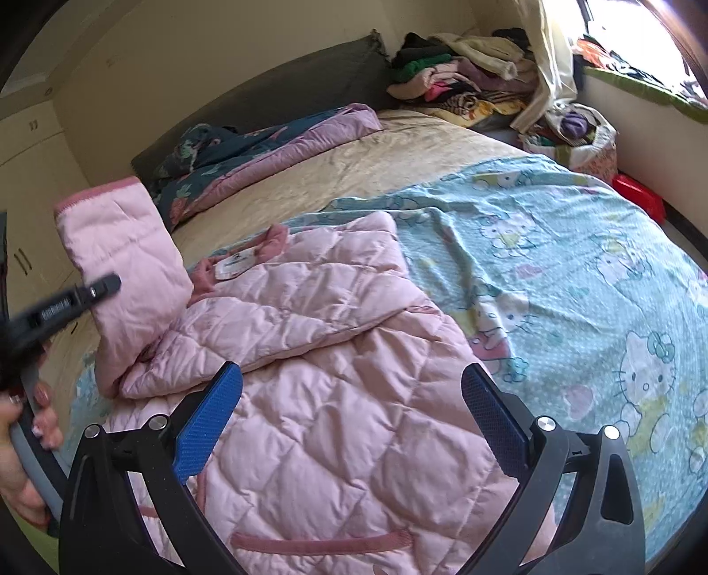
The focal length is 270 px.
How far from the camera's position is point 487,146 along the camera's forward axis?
1.909ft

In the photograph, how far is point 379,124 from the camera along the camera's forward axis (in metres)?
1.04

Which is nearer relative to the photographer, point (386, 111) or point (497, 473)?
point (497, 473)

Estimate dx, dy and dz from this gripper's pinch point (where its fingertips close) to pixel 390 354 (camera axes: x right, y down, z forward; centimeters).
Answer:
(3.0, 1.7, 9.3)

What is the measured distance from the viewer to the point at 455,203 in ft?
1.31

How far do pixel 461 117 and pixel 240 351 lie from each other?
1494 millimetres

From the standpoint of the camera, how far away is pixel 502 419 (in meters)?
0.07

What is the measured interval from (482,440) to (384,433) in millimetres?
69

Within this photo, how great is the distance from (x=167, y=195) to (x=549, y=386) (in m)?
1.64

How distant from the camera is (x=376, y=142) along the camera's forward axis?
900 mm

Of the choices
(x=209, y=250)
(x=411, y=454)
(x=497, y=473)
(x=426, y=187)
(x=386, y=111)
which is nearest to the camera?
(x=497, y=473)

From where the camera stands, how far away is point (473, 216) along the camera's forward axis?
37.2 centimetres

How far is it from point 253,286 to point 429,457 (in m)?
0.29

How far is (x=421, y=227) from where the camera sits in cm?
40.2

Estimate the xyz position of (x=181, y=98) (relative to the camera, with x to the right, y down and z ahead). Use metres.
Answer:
(-1.376, -1.536, 1.440)

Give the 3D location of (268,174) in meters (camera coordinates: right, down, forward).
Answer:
(-0.370, -0.510, 1.078)

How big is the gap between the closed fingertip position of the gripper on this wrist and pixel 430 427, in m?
0.08

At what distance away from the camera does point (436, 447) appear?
148mm

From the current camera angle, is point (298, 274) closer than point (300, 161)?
Yes

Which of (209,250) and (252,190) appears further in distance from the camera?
(252,190)

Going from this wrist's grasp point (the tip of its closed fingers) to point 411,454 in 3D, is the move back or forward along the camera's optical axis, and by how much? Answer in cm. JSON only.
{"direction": "forward", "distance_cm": 2.2}

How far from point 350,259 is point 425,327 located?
0.12m

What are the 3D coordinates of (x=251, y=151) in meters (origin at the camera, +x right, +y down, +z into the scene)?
(-0.499, -0.685, 1.147)

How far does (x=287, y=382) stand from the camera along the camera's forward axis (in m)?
0.24

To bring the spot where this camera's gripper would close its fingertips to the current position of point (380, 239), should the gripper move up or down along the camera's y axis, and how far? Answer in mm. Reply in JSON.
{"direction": "up", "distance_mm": 96}

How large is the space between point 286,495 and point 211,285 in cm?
38.4

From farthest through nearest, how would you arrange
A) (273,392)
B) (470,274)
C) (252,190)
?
(252,190) → (470,274) → (273,392)
